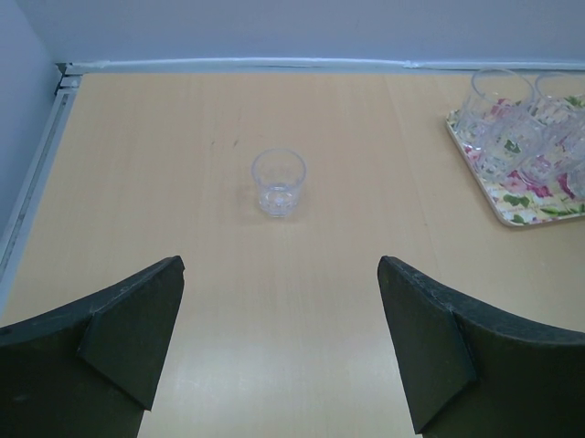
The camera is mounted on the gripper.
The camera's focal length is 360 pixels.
distance from the spot at 91,43 to the spot at 376,380 (inches): 25.9
distance from the spot at 495,244 to the spot at 492,130 (inches): 6.8
distance from the spot at 130,382 to the spot at 244,205 (inches): 14.8
the spot at 130,382 camera distance (inches): 4.0
